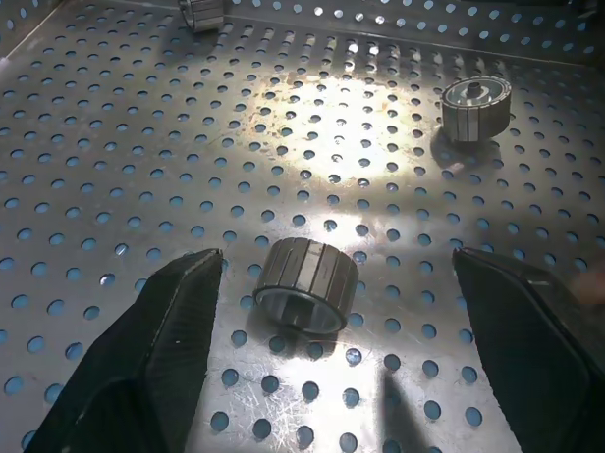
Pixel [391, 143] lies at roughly 21.4 cm from the camera.
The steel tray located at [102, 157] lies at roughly 19.1 cm from the camera.
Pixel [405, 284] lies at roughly 16.2 cm from the camera.
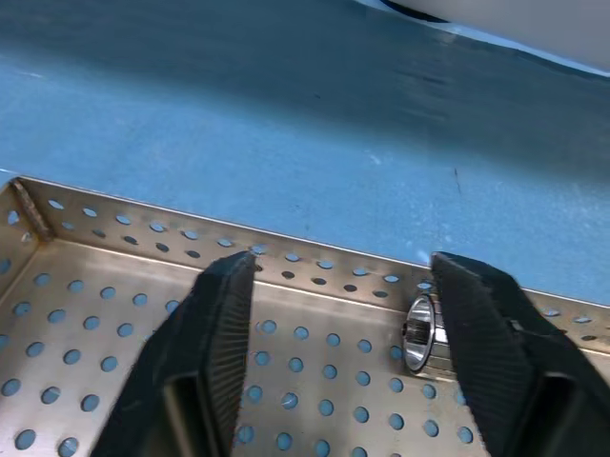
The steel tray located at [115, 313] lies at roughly 15.5 cm from the camera.
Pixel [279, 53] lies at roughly 31.0 cm from the camera.
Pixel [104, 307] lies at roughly 15.5 cm from the camera.
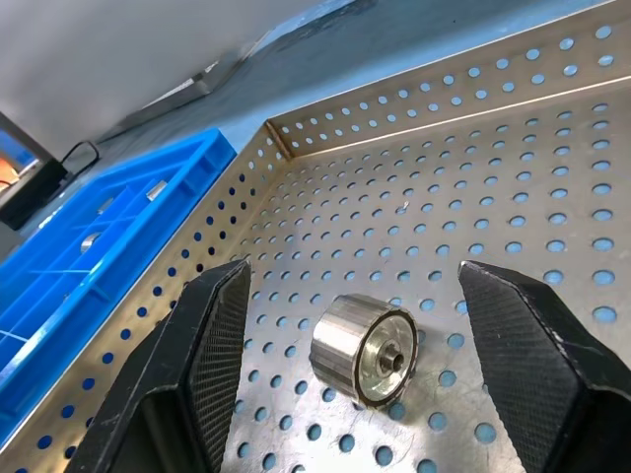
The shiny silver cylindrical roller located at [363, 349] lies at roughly 13.2 cm from the camera.
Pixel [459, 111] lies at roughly 24.0 cm from the camera.
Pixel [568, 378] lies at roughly 6.1 cm from the camera.
